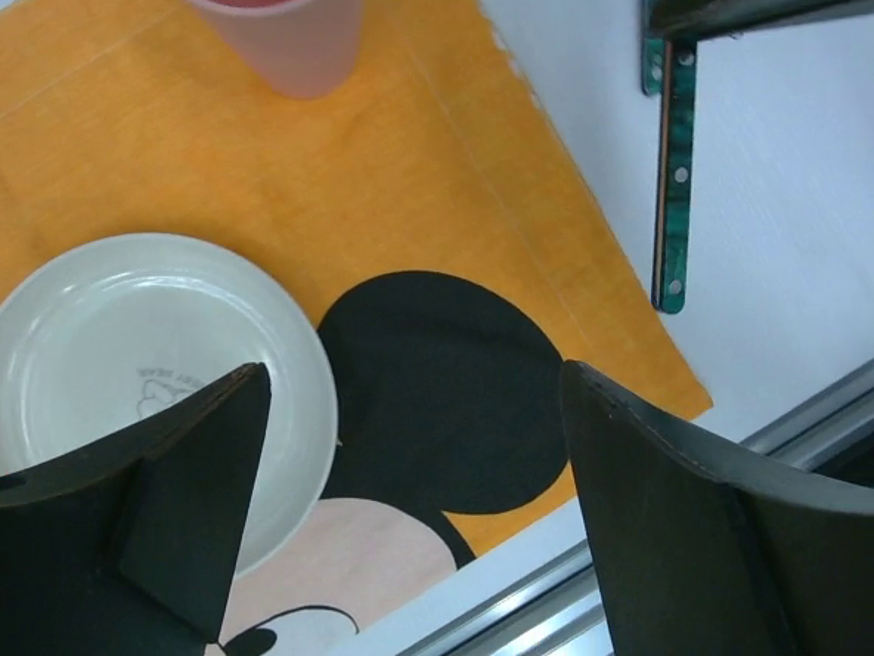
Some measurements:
Prompt: If a person carried the placemat located at (95, 114) to the pink cup located at (285, 6), would they be moving it farther from the camera or closer to the camera? Answer in JSON.
Response: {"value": "closer"}

Prompt: Which way along the image's horizontal axis does the pink cup located at (285, 6) need to go to meet the white plate located at (130, 321)? Reply with left or right. Answer in JSON.
Response: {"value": "left"}

Prompt: So if the white plate located at (130, 321) were to go to where the placemat located at (95, 114) is, what's that move in the camera's left/right, up/down and forward/back? Give it in cm. Use signs: + is right and down and forward. Answer in JSON.
Response: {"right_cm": -2.2, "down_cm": -11.9, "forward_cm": 0.2}

Prompt: For the white plate located at (130, 321) to reach the pink cup located at (285, 6), which vertical direction in the image does it need to move? Answer in JSON.
Response: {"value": "up"}

